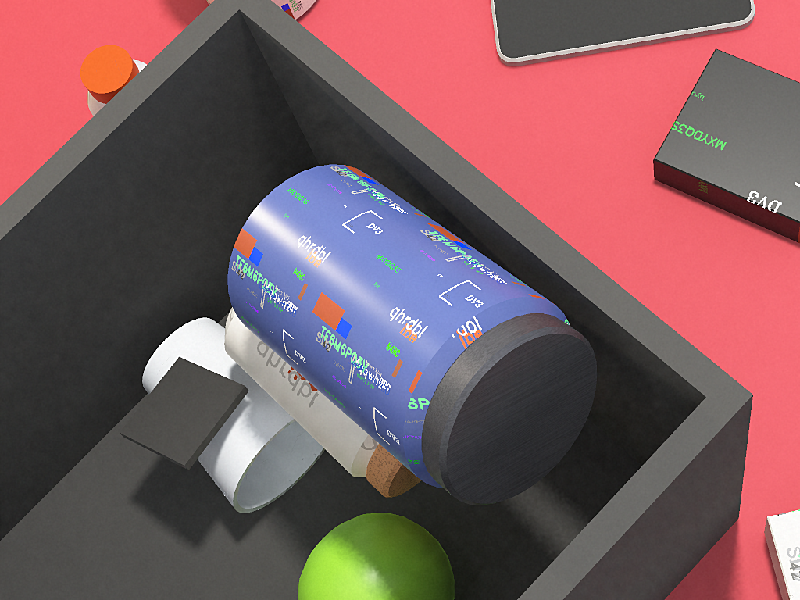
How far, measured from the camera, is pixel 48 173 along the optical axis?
705mm

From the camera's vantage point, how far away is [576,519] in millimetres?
830

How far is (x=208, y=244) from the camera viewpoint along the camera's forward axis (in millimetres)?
836

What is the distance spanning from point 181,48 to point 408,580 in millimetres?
272

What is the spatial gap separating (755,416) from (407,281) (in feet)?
0.946

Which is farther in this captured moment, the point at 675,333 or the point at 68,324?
the point at 68,324

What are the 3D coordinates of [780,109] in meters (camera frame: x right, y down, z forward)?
(0.207, -0.104, 0.864)

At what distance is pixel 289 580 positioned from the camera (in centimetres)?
84.5

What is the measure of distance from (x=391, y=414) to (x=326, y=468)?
0.843ft

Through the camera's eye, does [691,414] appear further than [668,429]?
No

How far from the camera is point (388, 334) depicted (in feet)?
2.020

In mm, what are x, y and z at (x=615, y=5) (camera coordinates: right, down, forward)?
(126, -172, 925)

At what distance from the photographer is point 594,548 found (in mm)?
605

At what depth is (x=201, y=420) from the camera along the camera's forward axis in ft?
2.593

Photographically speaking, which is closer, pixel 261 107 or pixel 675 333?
pixel 675 333

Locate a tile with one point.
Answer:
(183,412)

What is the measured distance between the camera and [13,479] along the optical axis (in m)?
0.847

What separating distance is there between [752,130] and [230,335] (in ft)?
1.014
